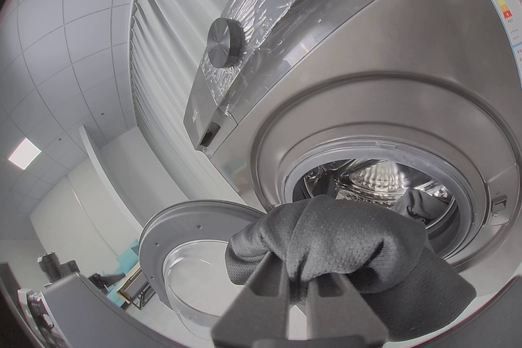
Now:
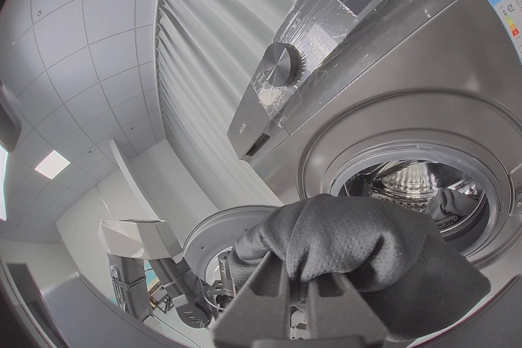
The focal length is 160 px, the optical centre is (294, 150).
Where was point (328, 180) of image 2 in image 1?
[281, 175]
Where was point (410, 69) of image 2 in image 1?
[369, 47]
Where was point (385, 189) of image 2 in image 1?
[353, 185]
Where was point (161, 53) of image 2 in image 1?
[136, 34]
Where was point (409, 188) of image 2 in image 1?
[378, 186]
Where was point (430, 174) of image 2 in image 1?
[399, 173]
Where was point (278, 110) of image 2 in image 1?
[223, 96]
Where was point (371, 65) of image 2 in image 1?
[321, 41]
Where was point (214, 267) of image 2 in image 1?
[169, 263]
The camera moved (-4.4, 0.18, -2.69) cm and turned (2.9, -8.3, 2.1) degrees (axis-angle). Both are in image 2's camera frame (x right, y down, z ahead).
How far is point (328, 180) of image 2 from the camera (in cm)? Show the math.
Match in image 1: (281, 175)
Lens distortion: small
Without the rotation = (281, 175) rotated by (-2.9, 8.3, -2.1) degrees = (305, 183)
Parallax in x = 305 − 328 = -23 px
Pixels from centre = 305 − 294 = 11 px
Depth = (focal length × move right − pixels from centre × move ahead) / parallax = (160 × (-4.4) − 11 × (-2.69)) / (-23) = (-704 − (-29.59)) / (-23) = -674.41 / (-23) = 29.3 cm
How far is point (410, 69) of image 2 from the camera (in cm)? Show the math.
Match in image 1: (369, 47)
Lens distortion: too large to triangulate
Depth by eye ≈ 12.7 cm
